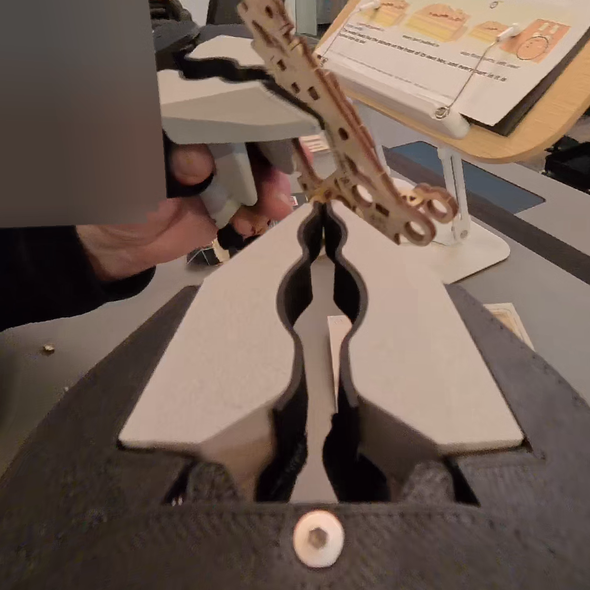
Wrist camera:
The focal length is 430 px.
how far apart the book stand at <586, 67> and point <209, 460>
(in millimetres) Just about 341 millimetres.
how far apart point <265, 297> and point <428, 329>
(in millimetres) Just about 34 millimetres.
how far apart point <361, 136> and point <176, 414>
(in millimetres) Just about 98 millimetres.
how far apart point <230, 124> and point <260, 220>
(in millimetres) Just about 93 millimetres.
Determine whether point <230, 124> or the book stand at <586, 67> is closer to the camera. Looks like point <230, 124>.
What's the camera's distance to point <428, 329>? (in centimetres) It's 8 centimetres away.
